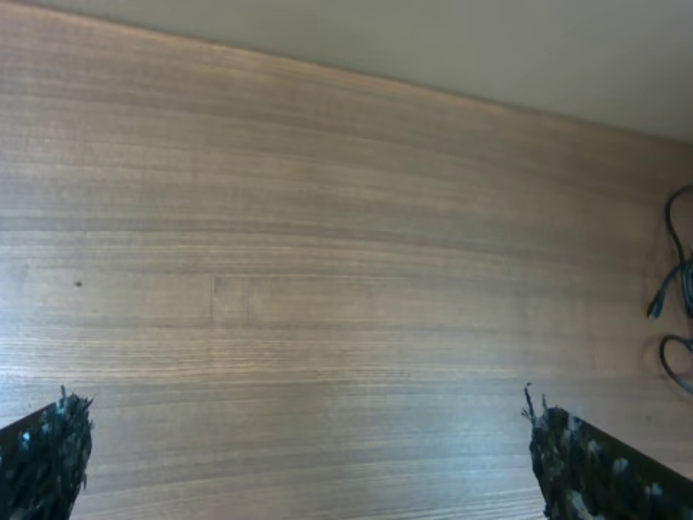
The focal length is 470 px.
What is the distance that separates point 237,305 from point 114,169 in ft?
0.593

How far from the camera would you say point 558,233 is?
2.143ft

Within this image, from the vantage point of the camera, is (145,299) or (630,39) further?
(630,39)

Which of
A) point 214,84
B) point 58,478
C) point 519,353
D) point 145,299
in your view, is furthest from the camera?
point 519,353

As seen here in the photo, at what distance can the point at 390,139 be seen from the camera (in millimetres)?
591

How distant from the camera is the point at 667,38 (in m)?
0.596

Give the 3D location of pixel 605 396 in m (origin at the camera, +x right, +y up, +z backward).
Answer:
(0.323, -0.170, -0.600)

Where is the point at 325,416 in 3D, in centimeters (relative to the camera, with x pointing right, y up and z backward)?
(-2.1, -15.3, -45.6)

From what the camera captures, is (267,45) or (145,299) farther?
(267,45)

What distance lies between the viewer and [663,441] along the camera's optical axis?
0.614m

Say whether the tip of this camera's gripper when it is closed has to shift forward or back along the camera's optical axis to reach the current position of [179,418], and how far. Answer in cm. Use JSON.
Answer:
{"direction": "forward", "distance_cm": 31.0}

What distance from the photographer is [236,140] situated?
0.509 m

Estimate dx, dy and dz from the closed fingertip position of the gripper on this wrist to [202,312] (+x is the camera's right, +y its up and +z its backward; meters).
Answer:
(-0.131, -0.016, -0.345)

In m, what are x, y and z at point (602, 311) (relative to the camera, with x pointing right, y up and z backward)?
(0.341, -0.068, -0.642)

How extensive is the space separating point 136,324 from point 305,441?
0.627ft

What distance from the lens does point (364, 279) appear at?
518 mm

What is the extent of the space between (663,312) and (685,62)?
1.113 ft

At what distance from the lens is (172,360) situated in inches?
16.41

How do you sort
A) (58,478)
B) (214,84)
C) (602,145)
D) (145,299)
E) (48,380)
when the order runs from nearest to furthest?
(58,478) < (48,380) < (145,299) < (214,84) < (602,145)

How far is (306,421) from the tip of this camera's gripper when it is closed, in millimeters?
374

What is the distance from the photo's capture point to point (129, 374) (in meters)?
0.399

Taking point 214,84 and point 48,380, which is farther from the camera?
point 214,84

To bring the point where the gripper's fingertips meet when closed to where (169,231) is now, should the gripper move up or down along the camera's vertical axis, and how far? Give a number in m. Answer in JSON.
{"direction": "up", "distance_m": 0.062}

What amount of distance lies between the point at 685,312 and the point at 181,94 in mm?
747

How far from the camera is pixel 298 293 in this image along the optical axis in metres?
0.483

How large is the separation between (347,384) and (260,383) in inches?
3.50

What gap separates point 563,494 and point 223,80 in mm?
534
